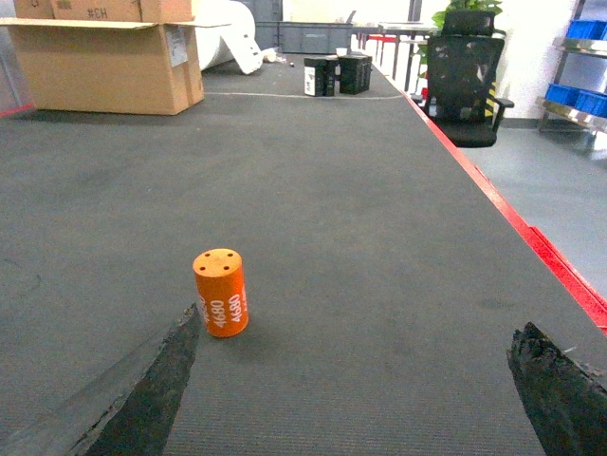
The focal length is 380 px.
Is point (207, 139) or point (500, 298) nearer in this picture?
point (500, 298)

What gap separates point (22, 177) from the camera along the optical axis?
736mm

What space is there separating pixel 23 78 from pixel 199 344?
1360mm

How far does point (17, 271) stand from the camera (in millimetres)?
476

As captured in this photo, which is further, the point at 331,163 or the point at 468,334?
the point at 331,163

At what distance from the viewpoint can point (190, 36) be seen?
121.1 cm

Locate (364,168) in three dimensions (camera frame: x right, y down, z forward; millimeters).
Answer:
(116, -146, 817)

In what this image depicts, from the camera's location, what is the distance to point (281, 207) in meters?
0.648

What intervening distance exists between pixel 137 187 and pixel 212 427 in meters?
0.528

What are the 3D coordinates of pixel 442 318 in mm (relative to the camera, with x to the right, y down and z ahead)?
(145, 90, 419)

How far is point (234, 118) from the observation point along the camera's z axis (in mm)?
1151

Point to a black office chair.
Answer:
[465,77]

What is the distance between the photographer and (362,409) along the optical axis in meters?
0.324

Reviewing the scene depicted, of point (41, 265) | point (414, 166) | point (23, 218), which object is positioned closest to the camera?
point (41, 265)

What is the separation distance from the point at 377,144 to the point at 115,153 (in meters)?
0.622

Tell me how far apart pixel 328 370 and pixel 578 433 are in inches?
11.64

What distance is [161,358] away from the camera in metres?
0.082

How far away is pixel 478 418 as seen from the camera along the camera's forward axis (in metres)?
0.319
